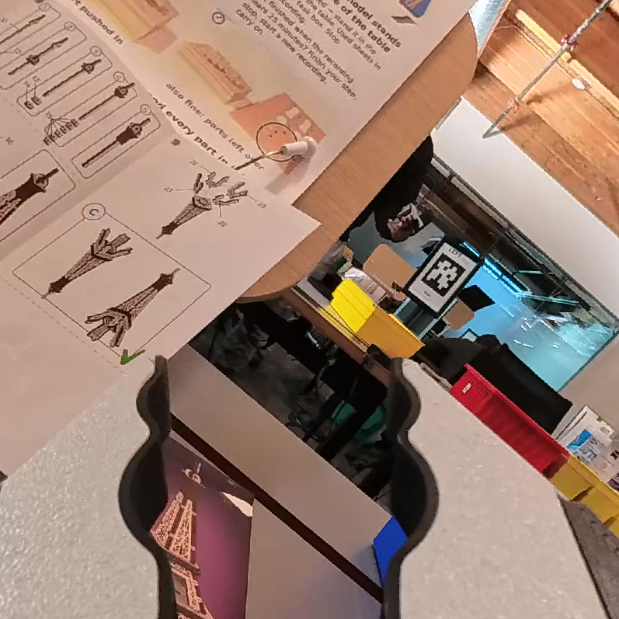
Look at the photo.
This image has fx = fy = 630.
- Camera distance of point 120,231?
- Point 120,231 is at a depth of 270 mm.
- Point 3,217 to the purple printed card at 203,599, how far?
- Point 3,217 and the purple printed card at 203,599 are 174 mm apart.
- For this image, is the purple printed card at 203,599 less than 110 mm away from the camera?
- No.
- Depth estimate for point 3,217, please.
- From the lens, point 3,217 is about 261 mm away.
- Checking: how far is point 205,104 from my camera right now?
- The range from the camera to point 205,104 is 337 mm.
- Can you see whether point 342,503 or point 206,286 is farther from the camera?
- Between point 206,286 and point 342,503, the one that lies farther from the camera is point 342,503.
- Length of the straight line joining point 9,95 and point 33,535?
- distance from point 9,95 to point 33,535 is roughly 251 mm
- please estimate depth for point 9,95
- The estimated depth of point 9,95 from the camera is 280 mm.
